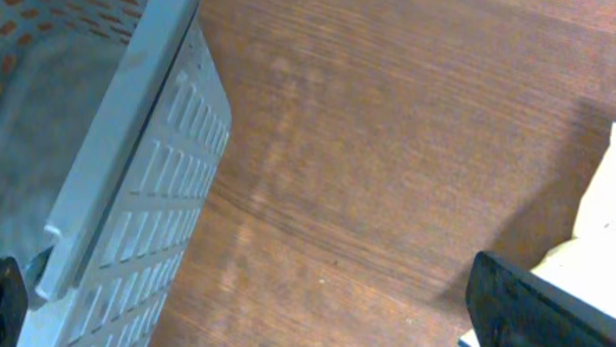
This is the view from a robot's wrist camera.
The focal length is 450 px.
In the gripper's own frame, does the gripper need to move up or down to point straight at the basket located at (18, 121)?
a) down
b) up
a
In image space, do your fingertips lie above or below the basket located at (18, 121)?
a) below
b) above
a
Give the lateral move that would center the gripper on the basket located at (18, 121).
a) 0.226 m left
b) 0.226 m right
a
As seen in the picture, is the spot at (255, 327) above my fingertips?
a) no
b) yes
a
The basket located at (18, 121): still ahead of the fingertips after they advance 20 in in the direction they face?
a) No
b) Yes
a
